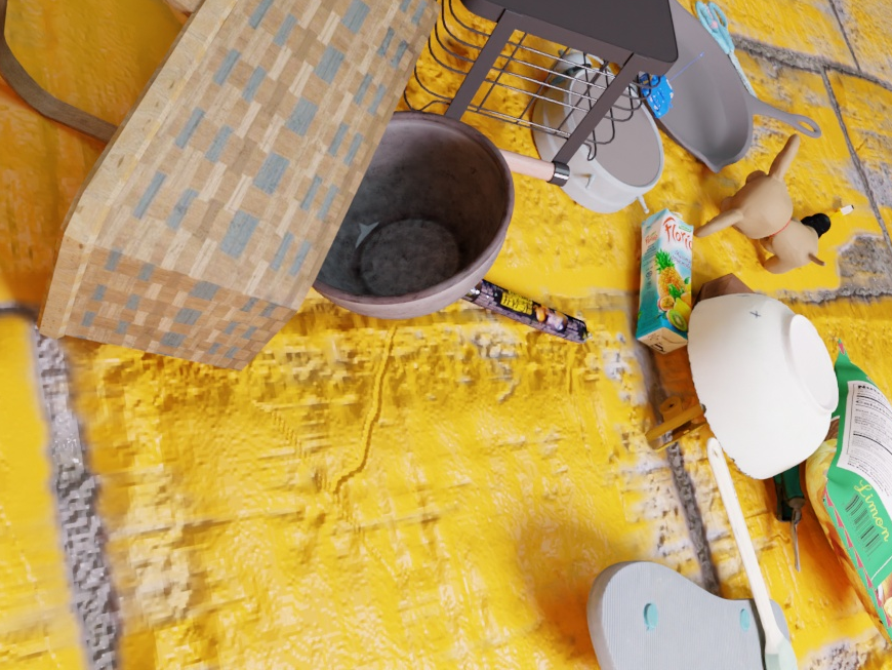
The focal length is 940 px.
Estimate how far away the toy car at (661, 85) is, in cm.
86.3
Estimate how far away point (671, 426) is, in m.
0.732
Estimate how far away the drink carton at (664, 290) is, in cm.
80.7
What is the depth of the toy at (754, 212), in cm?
91.7
